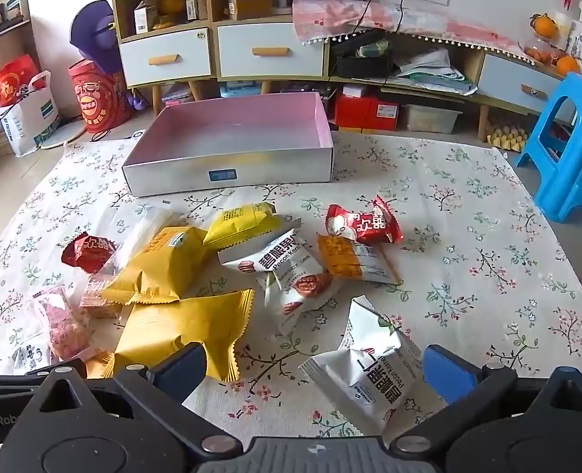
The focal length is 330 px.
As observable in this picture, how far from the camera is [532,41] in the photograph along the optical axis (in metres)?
0.928

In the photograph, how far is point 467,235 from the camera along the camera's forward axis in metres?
0.328

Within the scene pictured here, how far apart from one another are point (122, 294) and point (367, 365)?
18.9 centimetres

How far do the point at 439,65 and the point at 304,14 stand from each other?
19.64 inches

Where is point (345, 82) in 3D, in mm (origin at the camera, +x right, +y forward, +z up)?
(179, 1065, 542)

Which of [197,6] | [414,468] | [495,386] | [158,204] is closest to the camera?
[414,468]

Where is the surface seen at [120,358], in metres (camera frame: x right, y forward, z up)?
(-0.128, 0.211, -0.086)

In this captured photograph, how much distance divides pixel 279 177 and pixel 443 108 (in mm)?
1011

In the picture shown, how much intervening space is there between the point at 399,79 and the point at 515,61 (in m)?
0.447

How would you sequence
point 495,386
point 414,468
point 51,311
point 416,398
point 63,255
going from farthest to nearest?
1. point 63,255
2. point 51,311
3. point 416,398
4. point 495,386
5. point 414,468

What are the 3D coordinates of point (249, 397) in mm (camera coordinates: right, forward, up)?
(-31, 212, -111)

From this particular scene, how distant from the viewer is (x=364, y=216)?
30.2cm

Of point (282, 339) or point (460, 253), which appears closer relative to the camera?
point (282, 339)

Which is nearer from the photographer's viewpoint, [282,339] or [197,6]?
[282,339]

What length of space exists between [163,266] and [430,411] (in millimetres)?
224

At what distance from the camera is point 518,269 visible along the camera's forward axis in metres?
0.292

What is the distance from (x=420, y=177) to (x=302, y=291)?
251mm

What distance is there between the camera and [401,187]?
388mm

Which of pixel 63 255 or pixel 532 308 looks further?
pixel 63 255

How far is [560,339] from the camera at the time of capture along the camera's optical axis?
22.6cm

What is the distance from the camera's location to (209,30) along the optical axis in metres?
0.969

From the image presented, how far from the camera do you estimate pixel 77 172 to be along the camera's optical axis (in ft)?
1.509

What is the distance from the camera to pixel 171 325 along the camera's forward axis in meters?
0.209
